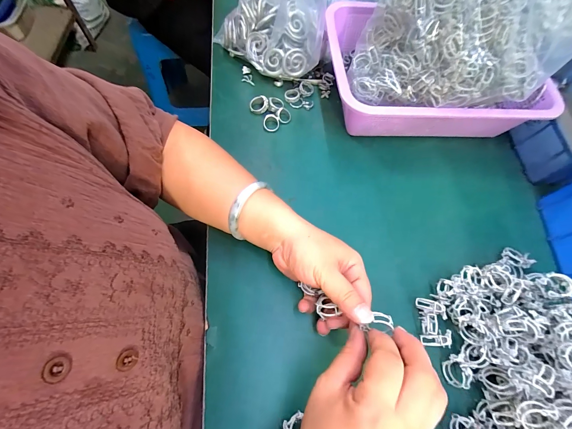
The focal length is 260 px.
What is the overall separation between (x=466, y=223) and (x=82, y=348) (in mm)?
409

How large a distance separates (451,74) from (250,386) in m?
0.39

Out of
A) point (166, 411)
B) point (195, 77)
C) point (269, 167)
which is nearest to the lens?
point (166, 411)

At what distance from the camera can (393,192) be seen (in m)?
0.36

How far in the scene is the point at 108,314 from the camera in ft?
0.54

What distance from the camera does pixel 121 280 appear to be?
175 millimetres

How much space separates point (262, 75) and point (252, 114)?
7.8 cm

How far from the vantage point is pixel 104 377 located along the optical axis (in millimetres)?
158

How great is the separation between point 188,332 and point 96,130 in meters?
0.19

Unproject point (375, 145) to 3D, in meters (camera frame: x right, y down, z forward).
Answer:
(0.133, -0.102, 0.384)

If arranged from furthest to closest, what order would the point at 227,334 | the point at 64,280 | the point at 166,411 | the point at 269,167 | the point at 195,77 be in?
the point at 195,77 → the point at 269,167 → the point at 227,334 → the point at 166,411 → the point at 64,280

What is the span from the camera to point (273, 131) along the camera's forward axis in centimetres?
38.4

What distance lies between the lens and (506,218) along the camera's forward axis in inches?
13.96

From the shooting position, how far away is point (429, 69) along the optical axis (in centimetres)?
30.7

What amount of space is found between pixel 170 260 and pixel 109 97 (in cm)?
15.5

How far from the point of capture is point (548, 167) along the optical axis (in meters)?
0.36

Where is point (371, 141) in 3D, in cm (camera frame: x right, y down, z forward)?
(12.7, -10.9, 38.9)

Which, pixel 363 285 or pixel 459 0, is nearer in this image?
pixel 363 285

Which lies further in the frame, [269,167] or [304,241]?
[269,167]

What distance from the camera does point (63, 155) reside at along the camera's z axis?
6.69 inches

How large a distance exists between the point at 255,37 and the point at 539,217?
0.48 meters

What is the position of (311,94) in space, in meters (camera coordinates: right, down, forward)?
(0.041, -0.192, 0.415)

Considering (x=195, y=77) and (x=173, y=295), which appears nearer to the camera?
(x=173, y=295)
